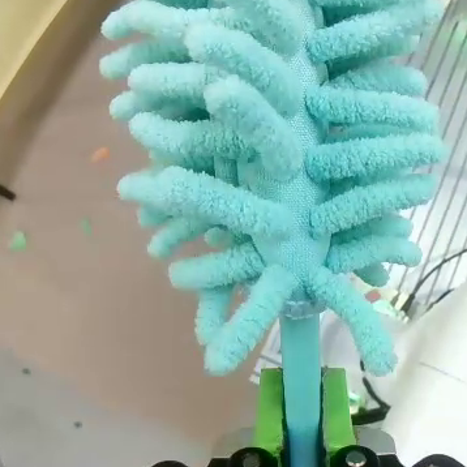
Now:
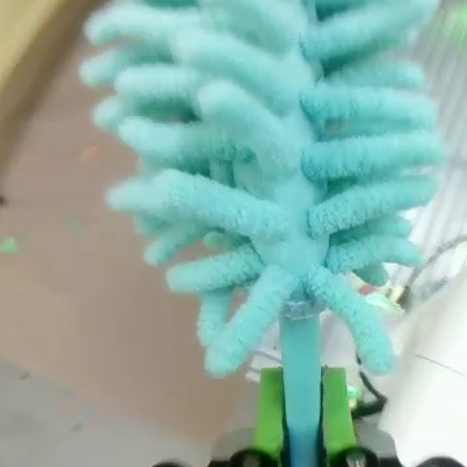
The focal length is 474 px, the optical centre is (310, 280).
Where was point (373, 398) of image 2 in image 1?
[376, 405]
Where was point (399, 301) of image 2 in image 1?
[404, 309]
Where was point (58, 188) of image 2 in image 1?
[67, 186]
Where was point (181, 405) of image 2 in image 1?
[183, 404]
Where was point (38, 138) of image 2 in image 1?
[49, 136]
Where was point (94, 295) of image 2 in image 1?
[100, 293]
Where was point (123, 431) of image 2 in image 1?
[124, 429]
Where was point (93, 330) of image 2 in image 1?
[98, 328]
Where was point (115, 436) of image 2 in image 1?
[116, 434]
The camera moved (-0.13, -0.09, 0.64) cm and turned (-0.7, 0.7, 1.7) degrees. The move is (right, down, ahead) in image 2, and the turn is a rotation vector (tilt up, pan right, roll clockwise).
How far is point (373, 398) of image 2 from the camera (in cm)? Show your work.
In image 1: (376, 405)
Lens distortion: small
With the camera's turn undone = (376, 405) rotated by (0.7, -0.7, -1.7) degrees = (373, 397)
Parallax in y = 397 - 398 = -1 px, too small to triangulate
Depth by eye: about 66.5 cm
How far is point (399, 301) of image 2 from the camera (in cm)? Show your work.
In image 1: (404, 309)
Lens distortion: small
With the camera's turn undone = (404, 309) rotated by (0.7, -0.7, -1.7) degrees = (399, 300)
Parallax in y = 300 - 301 = -1 px, too small to triangulate
Depth by eye: about 78.6 cm
